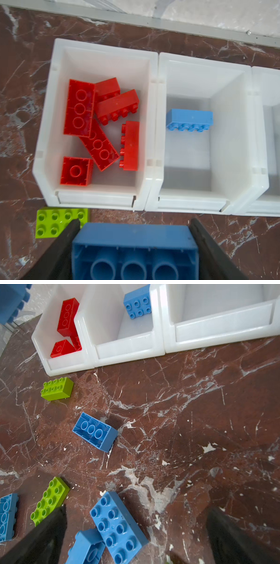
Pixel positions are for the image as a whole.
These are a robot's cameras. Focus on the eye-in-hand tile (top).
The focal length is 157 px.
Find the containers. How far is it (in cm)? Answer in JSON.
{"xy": [100, 201], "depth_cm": 19.4}
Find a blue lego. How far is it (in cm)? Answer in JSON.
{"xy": [134, 252], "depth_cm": 7.8}
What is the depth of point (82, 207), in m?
0.205
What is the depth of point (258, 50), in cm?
30.3
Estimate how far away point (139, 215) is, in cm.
23.2
